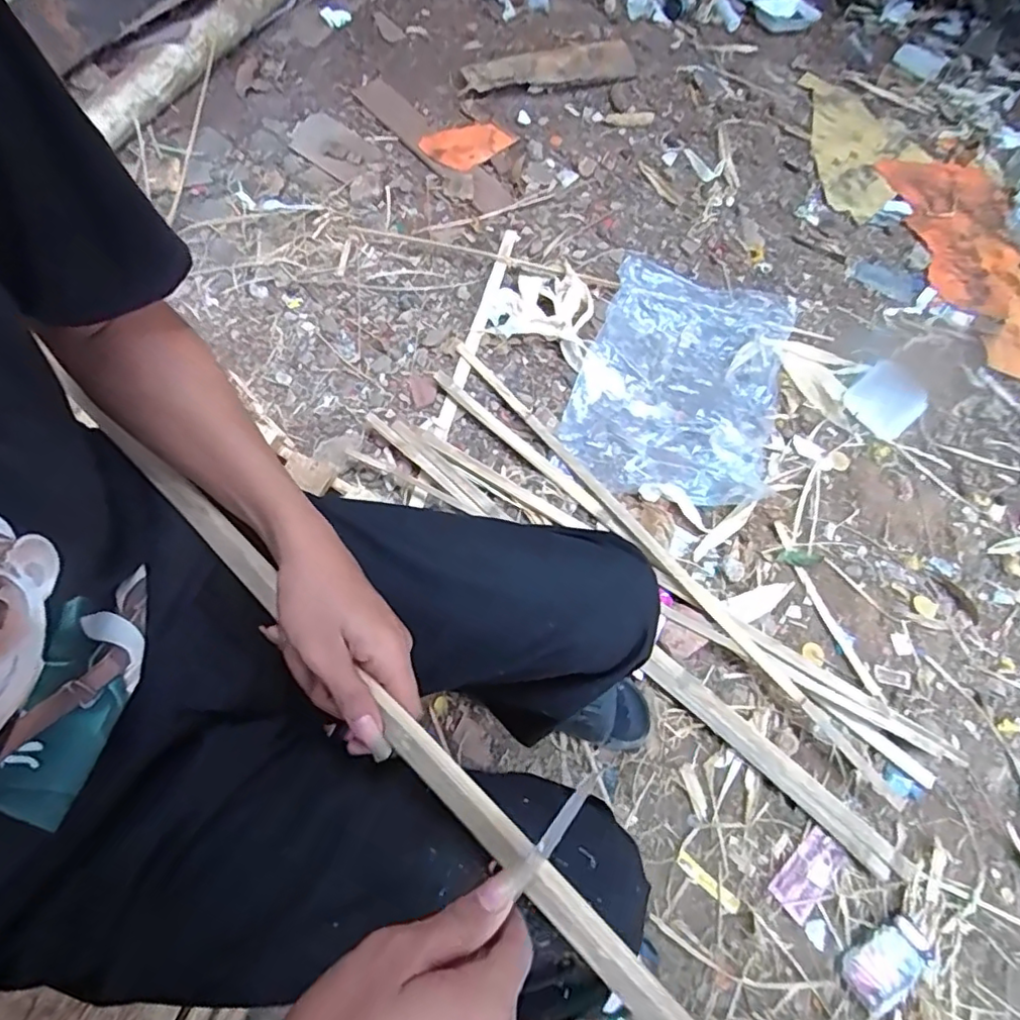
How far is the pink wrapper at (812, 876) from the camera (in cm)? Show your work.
Edges: (833, 840), (783, 909)
Real span: about 11.6 cm
Span in the image = sqrt((833 - 783)^2 + (909 - 840)^2) = 85 px
Focal length: about 590 px
Depth = focal length * real span / span in the image = 590 * 11.6 / 85 = 80.5 cm
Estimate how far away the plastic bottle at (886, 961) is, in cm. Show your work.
Edges: (853, 993), (926, 940)
Real span: about 11.6 cm
Span in the image = sqrt((926 - 853)^2 + (993 - 940)^2) = 90 px
Depth = focal length * real span / span in the image = 590 * 11.6 / 90 = 76.0 cm
